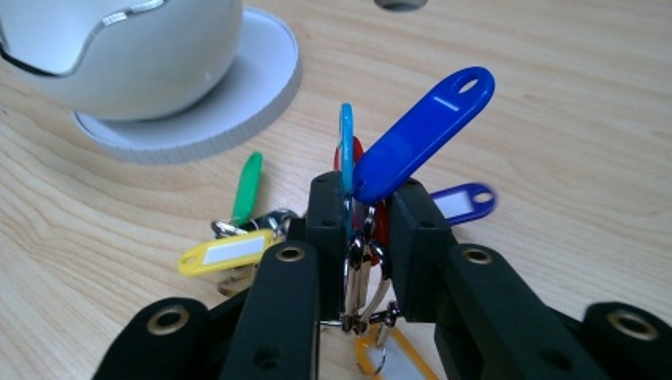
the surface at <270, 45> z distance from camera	26.4 centimetres
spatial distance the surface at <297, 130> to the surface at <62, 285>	15.7 centimetres
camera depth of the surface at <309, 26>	30.1 centimetres
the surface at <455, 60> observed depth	26.1 centimetres
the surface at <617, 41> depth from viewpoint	26.2 centimetres
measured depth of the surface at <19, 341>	16.6 centimetres
